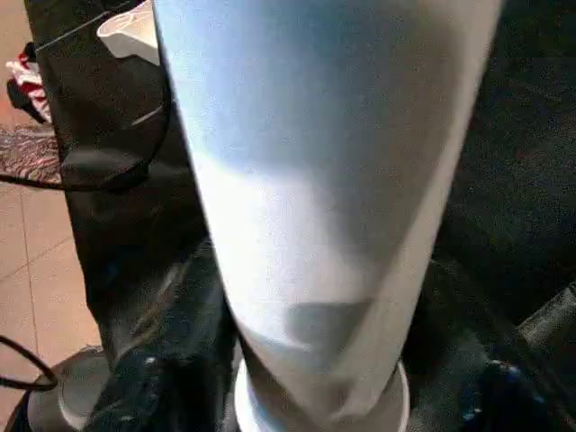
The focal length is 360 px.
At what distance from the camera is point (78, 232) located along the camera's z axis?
0.956 ft

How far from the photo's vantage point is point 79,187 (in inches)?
12.95

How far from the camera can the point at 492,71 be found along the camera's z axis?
263mm

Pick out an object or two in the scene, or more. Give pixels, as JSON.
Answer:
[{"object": "leg", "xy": [316, 217]}]
